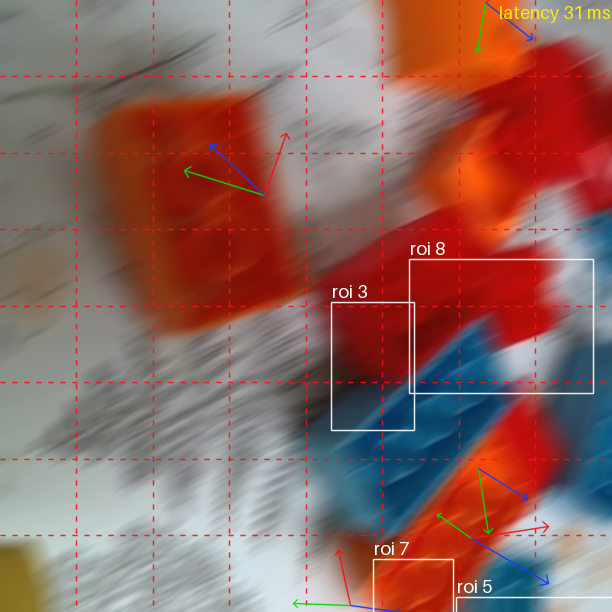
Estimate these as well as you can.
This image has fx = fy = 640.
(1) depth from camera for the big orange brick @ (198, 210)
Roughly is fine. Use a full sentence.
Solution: The picture puts the big orange brick @ (198, 210) at a depth of 14 cm.
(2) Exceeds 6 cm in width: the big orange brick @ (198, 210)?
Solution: No.
